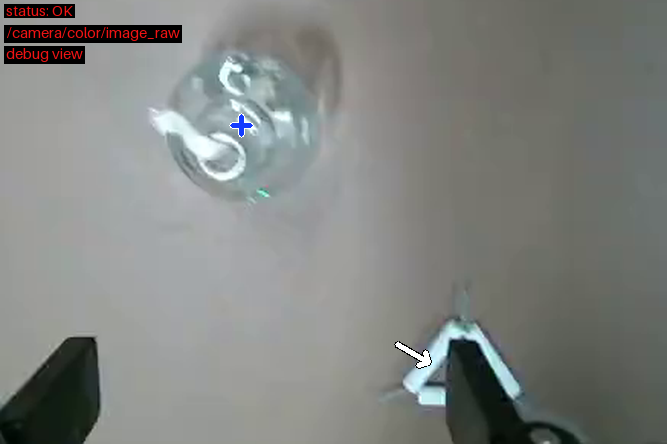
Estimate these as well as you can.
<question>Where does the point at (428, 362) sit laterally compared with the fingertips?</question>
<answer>0.082m right</answer>
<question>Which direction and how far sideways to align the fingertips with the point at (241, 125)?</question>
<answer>0.025m left</answer>
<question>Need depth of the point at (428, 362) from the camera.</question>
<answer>0.382m</answer>
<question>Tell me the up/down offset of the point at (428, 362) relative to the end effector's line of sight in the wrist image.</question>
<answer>0.111m down</answer>
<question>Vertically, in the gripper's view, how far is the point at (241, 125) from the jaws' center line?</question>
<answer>0.049m up</answer>
